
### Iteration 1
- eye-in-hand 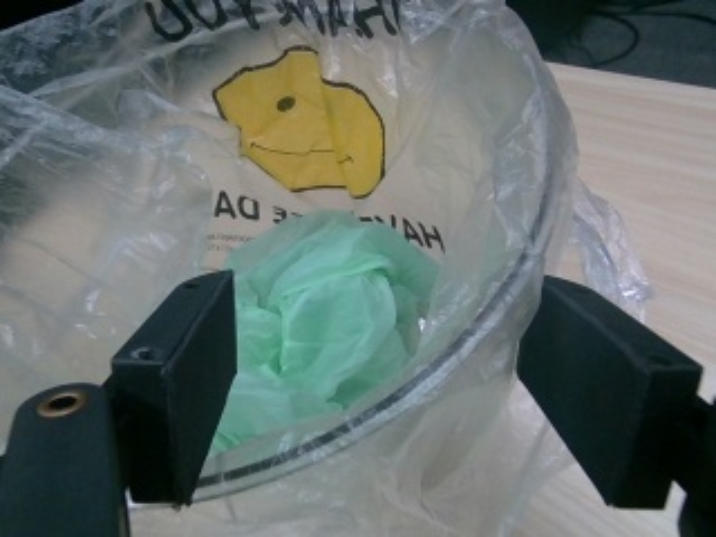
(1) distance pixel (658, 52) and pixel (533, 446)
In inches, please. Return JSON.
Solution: {"value_in": 59.0}

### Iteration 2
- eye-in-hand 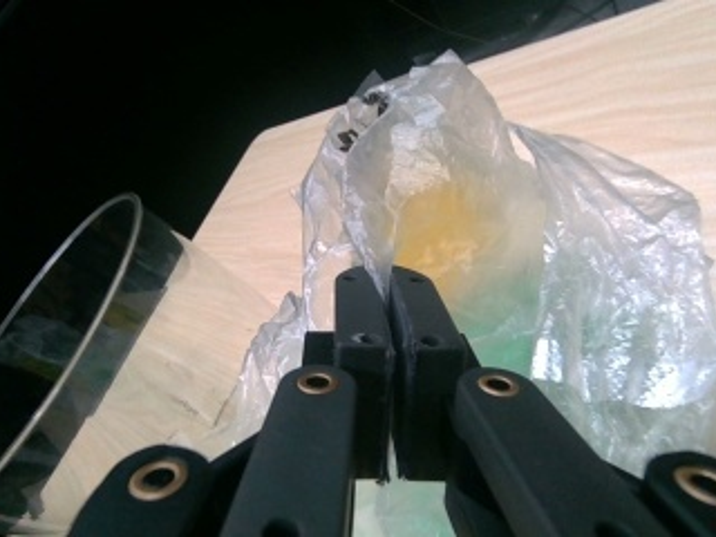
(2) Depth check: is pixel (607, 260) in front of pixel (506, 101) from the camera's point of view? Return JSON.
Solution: {"value": true}
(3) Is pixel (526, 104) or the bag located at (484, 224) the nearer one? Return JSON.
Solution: {"value": "bag located at (484, 224)"}
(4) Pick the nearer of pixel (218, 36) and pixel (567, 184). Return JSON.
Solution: {"value": "pixel (567, 184)"}
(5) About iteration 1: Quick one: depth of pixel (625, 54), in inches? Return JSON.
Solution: {"value_in": 53.7}
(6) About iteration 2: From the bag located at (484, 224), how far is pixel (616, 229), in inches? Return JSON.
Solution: {"value_in": 1.4}
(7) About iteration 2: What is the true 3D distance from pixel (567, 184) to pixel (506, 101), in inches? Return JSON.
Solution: {"value_in": 8.1}
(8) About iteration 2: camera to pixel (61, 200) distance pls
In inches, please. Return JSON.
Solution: {"value_in": 37.5}
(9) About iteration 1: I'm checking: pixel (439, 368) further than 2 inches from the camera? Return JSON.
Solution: {"value": true}
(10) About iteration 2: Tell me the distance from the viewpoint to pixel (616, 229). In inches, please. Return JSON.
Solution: {"value_in": 5.4}
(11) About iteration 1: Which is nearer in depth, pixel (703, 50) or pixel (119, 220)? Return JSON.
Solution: {"value": "pixel (119, 220)"}
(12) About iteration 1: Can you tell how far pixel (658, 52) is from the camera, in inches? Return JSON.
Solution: {"value_in": 52.8}
